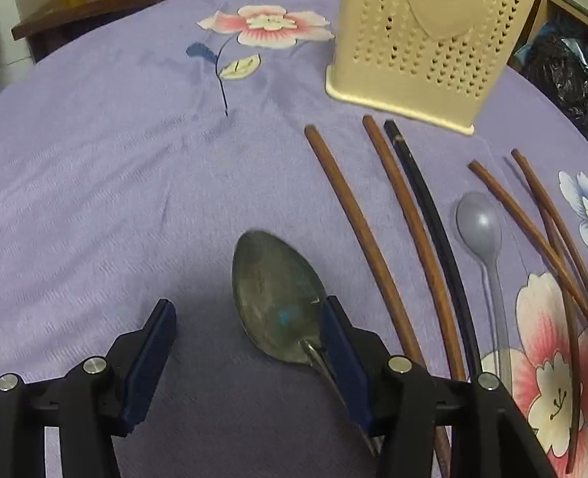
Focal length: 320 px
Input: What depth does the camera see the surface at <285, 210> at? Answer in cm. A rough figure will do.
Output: 16 centimeters
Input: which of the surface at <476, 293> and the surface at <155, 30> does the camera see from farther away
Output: The surface at <155, 30>
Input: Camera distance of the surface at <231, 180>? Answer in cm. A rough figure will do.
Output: 16 centimeters
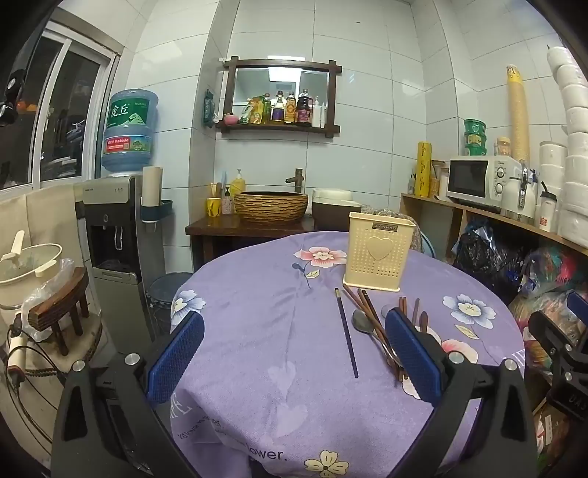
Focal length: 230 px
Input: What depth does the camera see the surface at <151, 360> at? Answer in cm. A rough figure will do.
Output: 6 centimeters
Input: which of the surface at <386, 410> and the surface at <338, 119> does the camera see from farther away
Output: The surface at <338, 119>
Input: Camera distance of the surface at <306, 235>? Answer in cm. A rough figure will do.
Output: 78 centimeters
